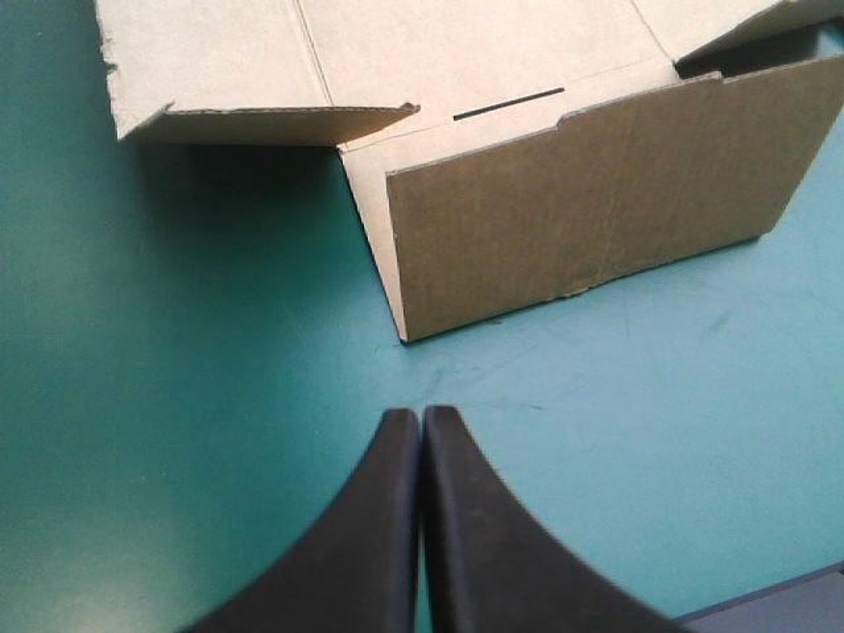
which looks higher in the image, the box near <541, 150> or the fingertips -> the box near <541, 150>
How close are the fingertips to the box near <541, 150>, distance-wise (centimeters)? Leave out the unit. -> 11.9
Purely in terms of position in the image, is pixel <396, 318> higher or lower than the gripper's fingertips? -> higher
